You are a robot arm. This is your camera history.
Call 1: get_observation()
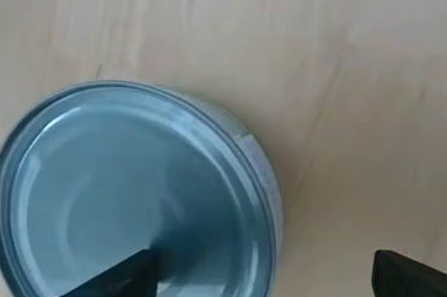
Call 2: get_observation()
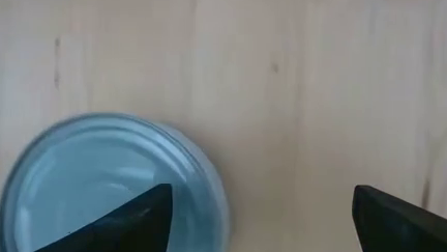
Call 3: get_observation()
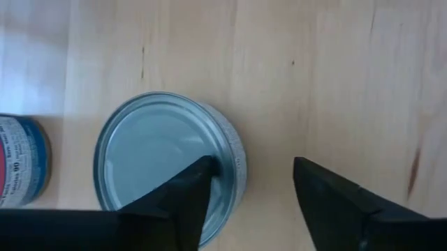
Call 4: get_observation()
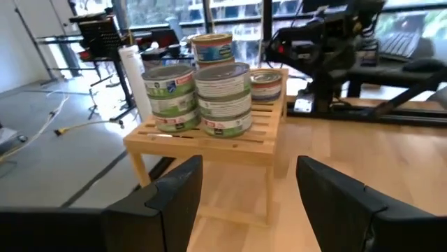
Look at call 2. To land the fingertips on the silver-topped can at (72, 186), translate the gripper 5.9 centimeters to the left, 0.4 centimeters up and 0.2 centimeters forward.
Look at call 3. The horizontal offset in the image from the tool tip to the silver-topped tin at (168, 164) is 3.8 centimeters to the left.
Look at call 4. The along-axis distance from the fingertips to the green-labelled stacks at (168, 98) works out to 25.2 centimeters.
